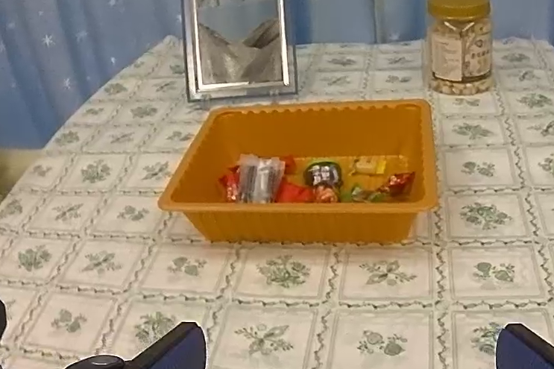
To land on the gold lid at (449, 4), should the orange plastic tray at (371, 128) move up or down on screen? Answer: up
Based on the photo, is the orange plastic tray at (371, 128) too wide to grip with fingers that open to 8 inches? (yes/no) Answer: yes
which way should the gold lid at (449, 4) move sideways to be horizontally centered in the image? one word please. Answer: left
